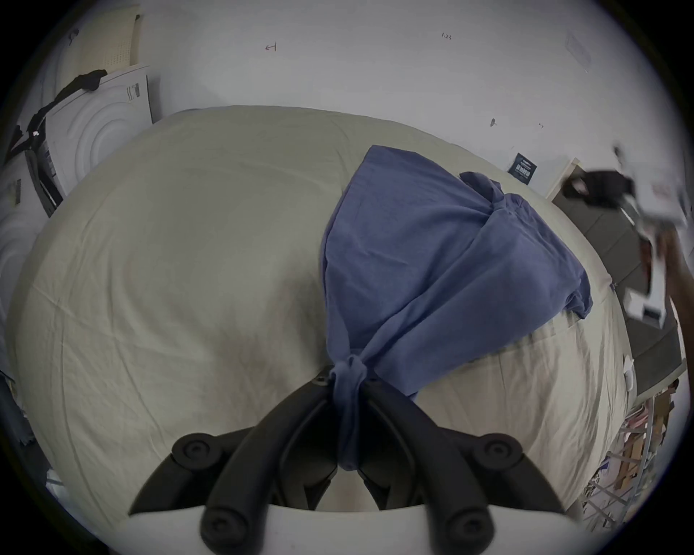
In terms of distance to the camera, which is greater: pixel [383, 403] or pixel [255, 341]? pixel [255, 341]
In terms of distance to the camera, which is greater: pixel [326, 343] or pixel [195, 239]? pixel [195, 239]
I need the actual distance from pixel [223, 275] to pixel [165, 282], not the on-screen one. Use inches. approximately 2.3 inches
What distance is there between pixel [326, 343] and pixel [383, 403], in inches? approximately 2.8 inches
